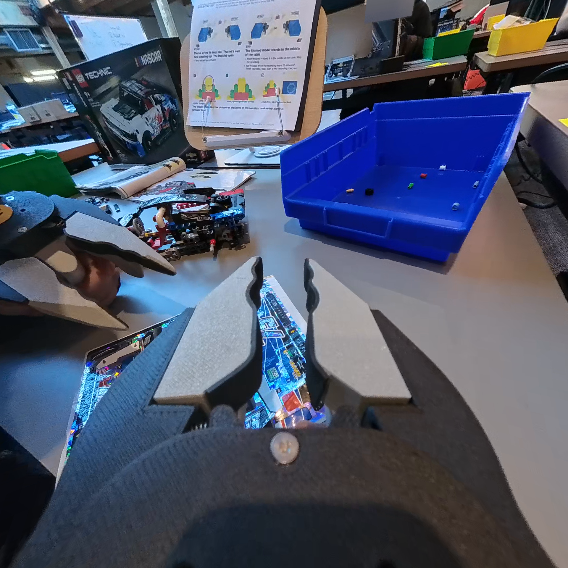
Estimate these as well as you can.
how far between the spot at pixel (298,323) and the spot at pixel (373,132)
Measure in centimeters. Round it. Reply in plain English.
The spot at pixel (298,323) and the spot at pixel (373,132) sit about 41 centimeters from each other.
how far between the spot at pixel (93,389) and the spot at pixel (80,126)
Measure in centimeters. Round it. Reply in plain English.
The spot at pixel (93,389) and the spot at pixel (80,126) sit about 398 centimeters from each other.
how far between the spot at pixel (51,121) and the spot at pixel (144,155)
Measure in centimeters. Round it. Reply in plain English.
The spot at pixel (51,121) and the spot at pixel (144,155) sit about 324 centimeters from each other.
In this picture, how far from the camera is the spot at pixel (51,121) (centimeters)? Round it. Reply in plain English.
Measured from the camera, the spot at pixel (51,121) is 271 centimeters away.
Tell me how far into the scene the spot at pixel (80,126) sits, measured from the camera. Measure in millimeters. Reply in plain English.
The distance from the camera to the spot at pixel (80,126) is 2832 millimeters.
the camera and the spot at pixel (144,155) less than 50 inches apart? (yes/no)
Yes
